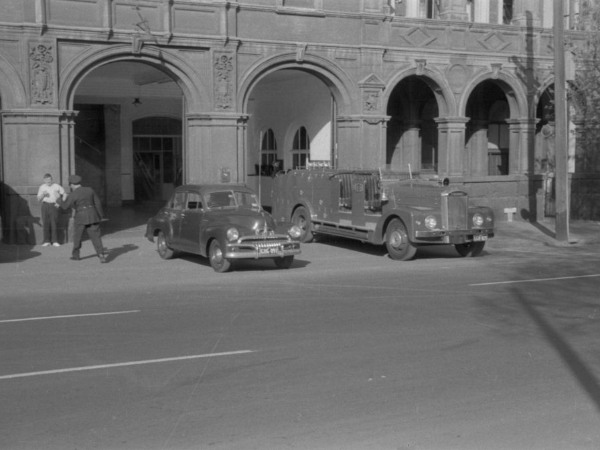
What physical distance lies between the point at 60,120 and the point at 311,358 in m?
12.7

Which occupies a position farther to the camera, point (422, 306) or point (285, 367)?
point (422, 306)

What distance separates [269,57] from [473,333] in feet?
44.8

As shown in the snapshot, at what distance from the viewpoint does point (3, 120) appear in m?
18.4

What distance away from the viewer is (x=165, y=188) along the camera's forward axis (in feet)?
107

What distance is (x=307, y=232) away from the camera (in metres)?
19.6

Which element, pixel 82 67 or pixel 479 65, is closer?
pixel 82 67

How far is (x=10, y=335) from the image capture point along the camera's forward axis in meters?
9.01

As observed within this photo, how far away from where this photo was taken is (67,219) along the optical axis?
18.8 meters

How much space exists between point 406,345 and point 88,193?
9.13 meters

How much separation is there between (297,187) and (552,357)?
12.4 m

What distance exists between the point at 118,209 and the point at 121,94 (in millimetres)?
4048

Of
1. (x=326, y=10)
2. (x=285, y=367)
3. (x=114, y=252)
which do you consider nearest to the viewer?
(x=285, y=367)

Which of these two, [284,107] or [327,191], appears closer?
[327,191]

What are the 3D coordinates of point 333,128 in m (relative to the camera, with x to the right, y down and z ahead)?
(0.98, -2.80, 23.51)

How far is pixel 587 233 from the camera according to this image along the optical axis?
73.1 feet

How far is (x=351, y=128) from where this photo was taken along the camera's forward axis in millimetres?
22523

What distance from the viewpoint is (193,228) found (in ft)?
50.2

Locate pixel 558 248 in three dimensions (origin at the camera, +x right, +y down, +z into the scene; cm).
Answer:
(616, 55, 1934)

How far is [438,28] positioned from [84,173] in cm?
1398

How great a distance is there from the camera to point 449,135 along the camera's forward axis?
79.4ft

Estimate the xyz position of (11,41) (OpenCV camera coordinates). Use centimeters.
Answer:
(-644, -411, 1818)

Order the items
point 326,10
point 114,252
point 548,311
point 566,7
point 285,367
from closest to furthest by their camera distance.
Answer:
point 285,367, point 548,311, point 114,252, point 326,10, point 566,7
